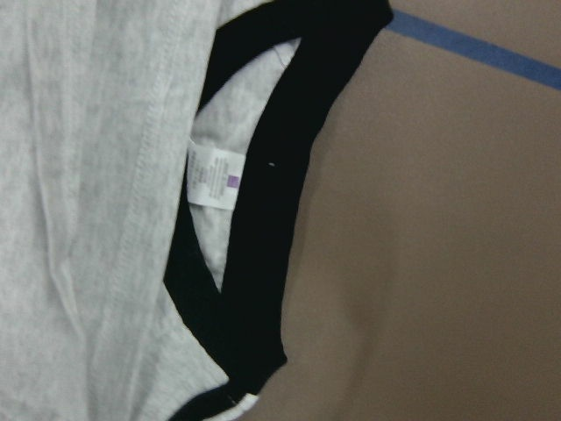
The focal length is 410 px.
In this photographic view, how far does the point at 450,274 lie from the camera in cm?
20.2

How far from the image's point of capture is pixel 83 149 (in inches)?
6.89

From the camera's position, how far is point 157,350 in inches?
7.27

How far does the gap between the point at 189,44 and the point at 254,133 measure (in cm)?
4.7

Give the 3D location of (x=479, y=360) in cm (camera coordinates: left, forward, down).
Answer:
(-10.1, 20.8, 7.8)

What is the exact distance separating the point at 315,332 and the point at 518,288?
10.8 centimetres

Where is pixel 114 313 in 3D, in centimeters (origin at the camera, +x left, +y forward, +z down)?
(7.5, 18.1, 4.7)

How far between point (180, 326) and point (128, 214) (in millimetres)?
56

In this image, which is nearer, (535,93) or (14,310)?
(14,310)

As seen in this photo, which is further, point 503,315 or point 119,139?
point 503,315

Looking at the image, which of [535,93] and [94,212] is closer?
[94,212]

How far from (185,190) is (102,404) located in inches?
4.06

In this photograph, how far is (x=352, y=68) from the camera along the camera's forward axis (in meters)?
0.188

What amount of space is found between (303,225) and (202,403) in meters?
0.094

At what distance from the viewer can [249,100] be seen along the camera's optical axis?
7.21 inches

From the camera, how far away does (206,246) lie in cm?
18.6

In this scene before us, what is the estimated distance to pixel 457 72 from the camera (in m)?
0.195

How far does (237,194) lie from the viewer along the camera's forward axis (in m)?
0.186

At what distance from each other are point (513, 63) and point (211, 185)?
0.519ft

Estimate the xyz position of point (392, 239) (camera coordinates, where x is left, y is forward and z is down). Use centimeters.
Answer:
(-5.4, 19.7, 1.5)

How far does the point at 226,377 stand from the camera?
0.186 m
